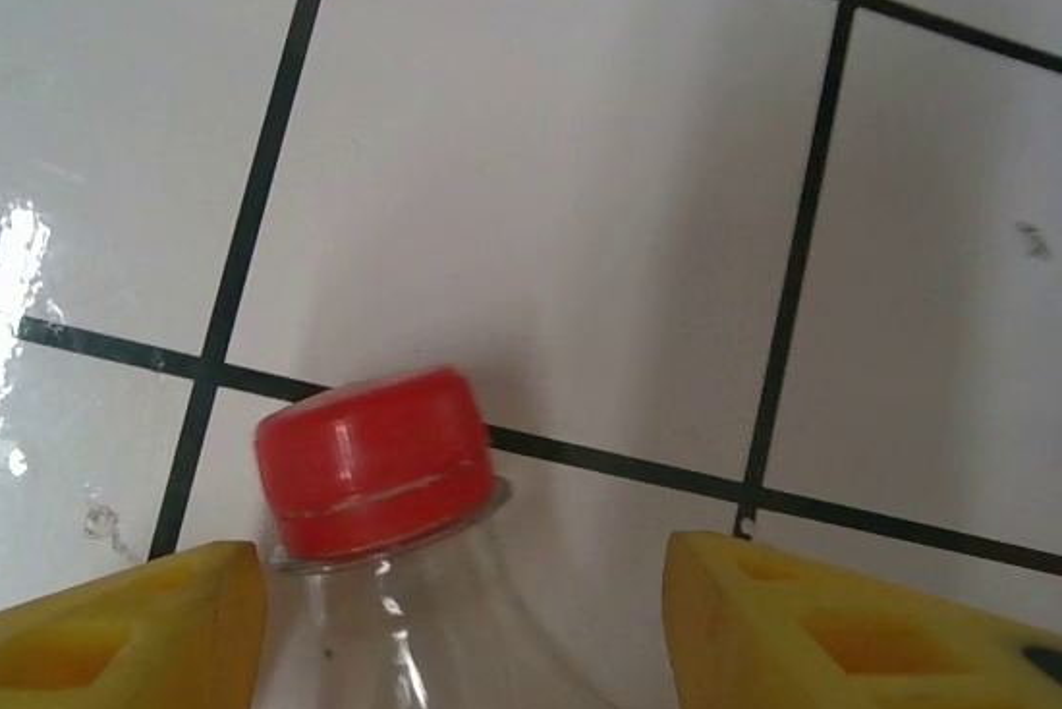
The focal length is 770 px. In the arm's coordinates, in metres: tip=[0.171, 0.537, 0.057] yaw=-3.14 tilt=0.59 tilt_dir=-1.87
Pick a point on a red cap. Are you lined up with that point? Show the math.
Red cap: at (369, 464)
Where the gripper would land: (445, 556)
Error right in the image ≈ -0.010 m
Error up in the image ≈ 0.013 m
Image right, in the arm's axes = (cos(yaw), sin(yaw)) = (cos(-3.14), sin(-3.14)) = (-1.000, -0.002)
Image up, in the arm's axes = (-sin(yaw), cos(yaw)) = (0.002, -1.000)
Move = error right × image right + error up × image up = -0.010 × (-1.000, -0.002) + 0.013 × (0.002, -1.000) = (0.010, -0.013) m
Target = tip + move = (0.171, 0.537) + (0.010, -0.013) = (0.181, 0.524) m
Distance to move = √(0.010² + (-0.013)²) = 0.016 m
Lined up (within 0.02 m)? 0.016 < 0.02, so yes
